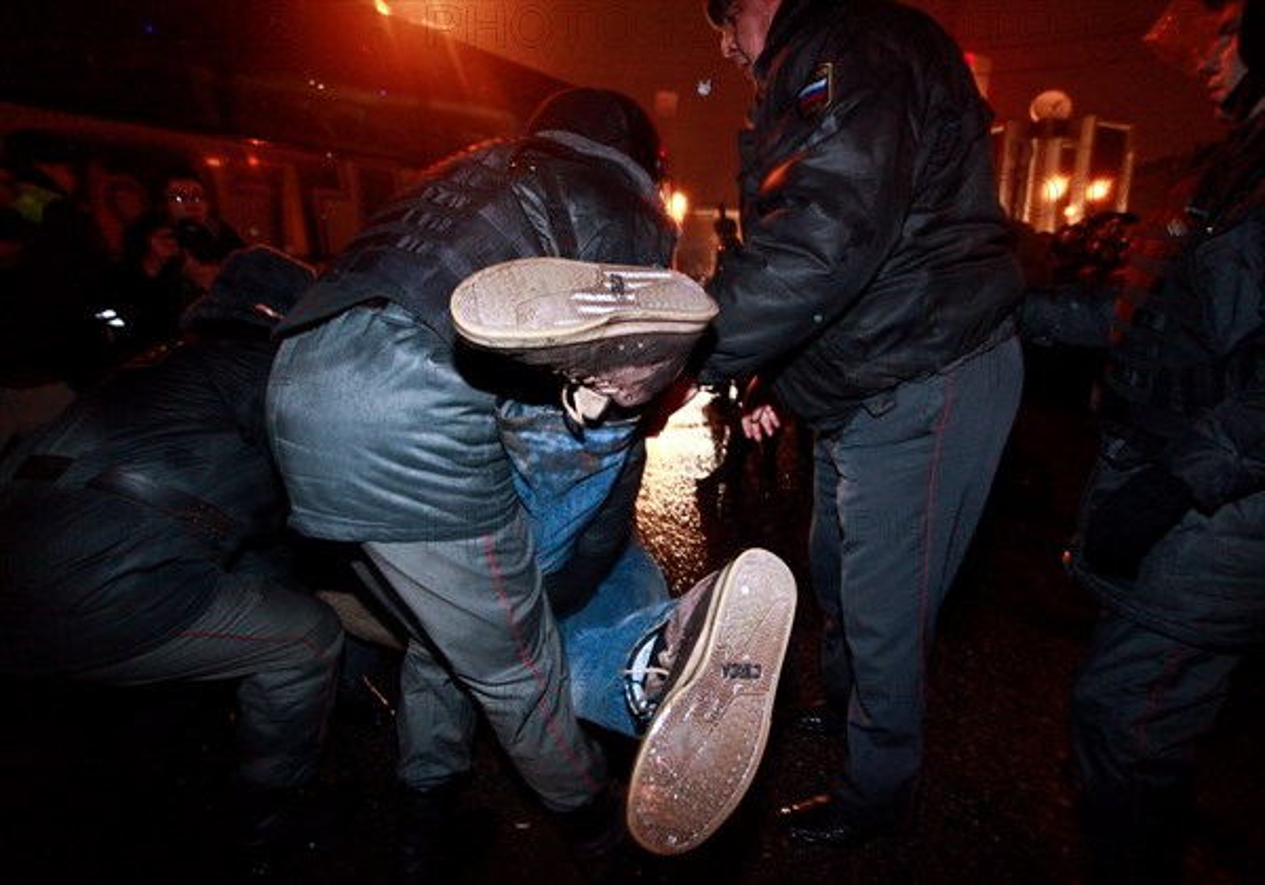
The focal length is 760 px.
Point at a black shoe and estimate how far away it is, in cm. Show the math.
Pixel: (827, 824)
Edge pixels: (779, 816), (897, 833)
Size in the image = √((897 - 779)² + (833 - 816)²) = 119 px
Physical size ≈ 24.7 cm
Distance = focal length · physical size / size in the image = 760 · 24.7 / 119 = 157.7 cm
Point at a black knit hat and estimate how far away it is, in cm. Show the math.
Pixel: (604, 123)
Edge pixels: (545, 100), (663, 148)
Size in the image = √((663 - 545)² + (148 - 100)²) = 127 px
Physical size ≈ 22.8 cm
Distance = focal length · physical size / size in the image = 760 · 22.8 / 127 = 136.4 cm
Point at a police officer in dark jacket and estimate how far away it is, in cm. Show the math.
Pixel: (452, 462)
Edge pixels: (439, 873), (477, 146)
Size in the image = √((477 - 439)² + (873 - 146)²) = 728 px
Physical size ≈ 110.3 cm
Distance = focal length · physical size / size in the image = 760 · 110.3 / 728 = 115.1 cm
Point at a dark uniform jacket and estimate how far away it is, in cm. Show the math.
Pixel: (418, 291)
Edge pixels: (304, 532), (574, 135)
Size in the image = √((574 - 304)² + (532 - 135)²) = 480 px
Physical size ≈ 70.4 cm
Distance = focal length · physical size / size in the image = 760 · 70.4 / 480 = 111.5 cm
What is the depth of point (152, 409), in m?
1.374
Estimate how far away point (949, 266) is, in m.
1.325
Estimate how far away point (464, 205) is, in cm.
113.1
